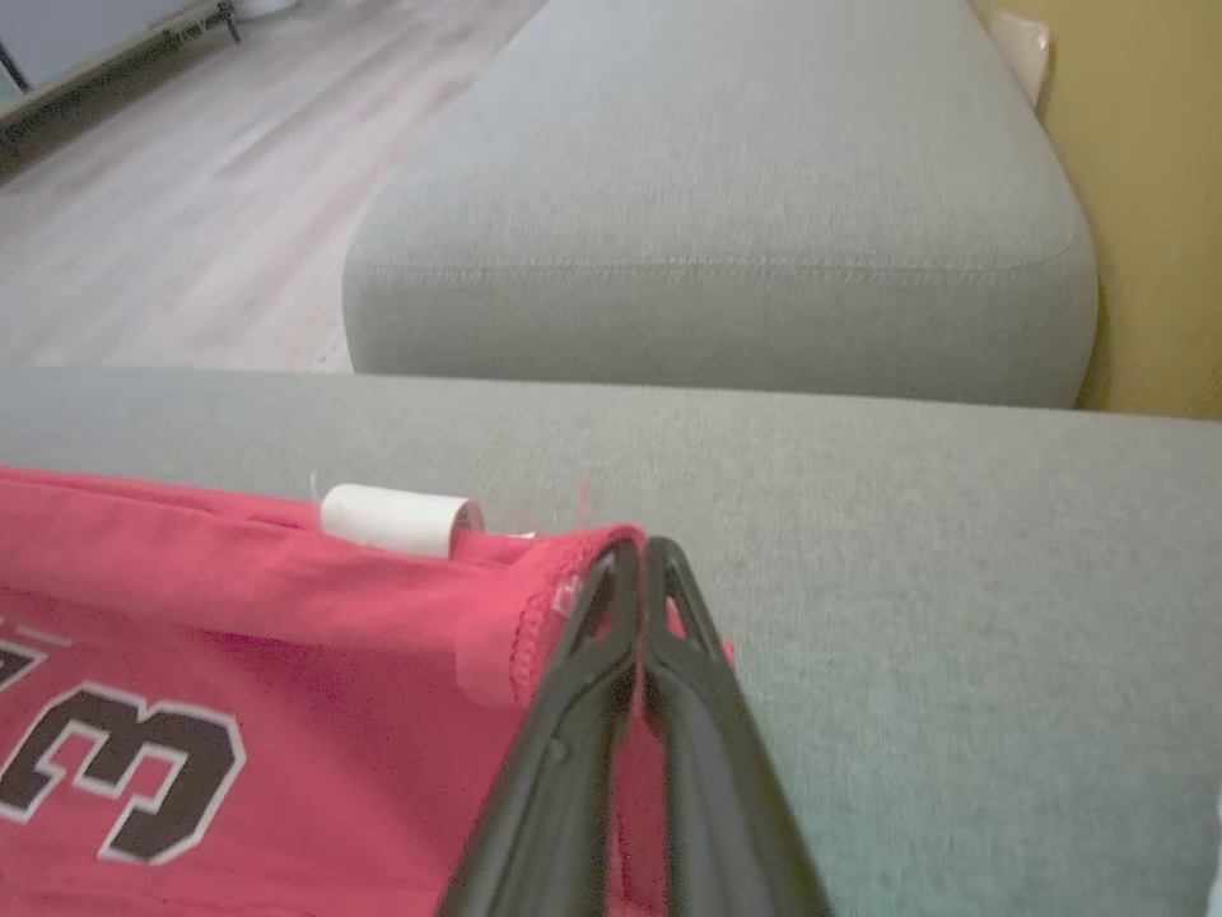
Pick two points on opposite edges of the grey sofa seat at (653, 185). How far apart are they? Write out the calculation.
Physical size ≈ 49.6 cm
Opposite edges: (399, 173), (1076, 206)
Apparent size = √((1076 − 399)² + (206 − 173)²) = 678 px
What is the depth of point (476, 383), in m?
0.32
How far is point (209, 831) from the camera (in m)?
0.16
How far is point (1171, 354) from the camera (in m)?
0.37
